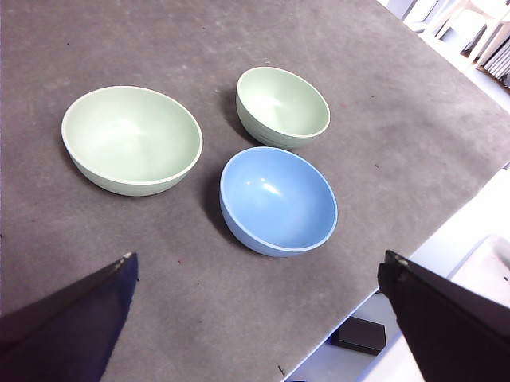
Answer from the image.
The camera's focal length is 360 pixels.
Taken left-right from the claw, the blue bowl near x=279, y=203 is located 23 millimeters right.
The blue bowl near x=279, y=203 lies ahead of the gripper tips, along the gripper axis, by 303 millimeters.
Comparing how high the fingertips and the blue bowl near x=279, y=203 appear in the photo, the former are lower.
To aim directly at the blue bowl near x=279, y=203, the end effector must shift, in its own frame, down.
